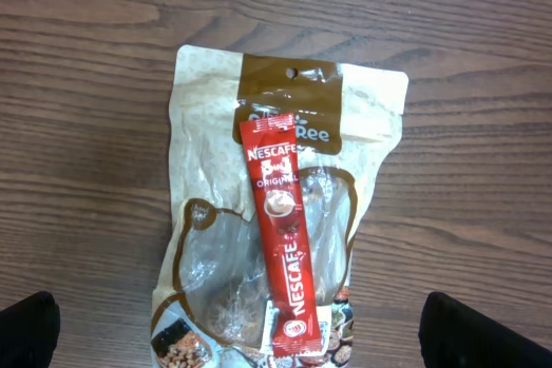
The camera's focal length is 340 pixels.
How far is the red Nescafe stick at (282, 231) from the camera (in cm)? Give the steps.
Physical size ~ 15.8 cm
Edge pixels: (266, 118), (301, 355)
Size in pixels = sqrt((301 - 266)**2 + (355 - 118)**2) = 240 px
Distance = focal length * physical size / size in pixels = 340 * 15.8 / 240 = 22.4 cm
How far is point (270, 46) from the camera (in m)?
0.230
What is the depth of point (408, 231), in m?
0.254
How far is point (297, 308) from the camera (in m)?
0.217
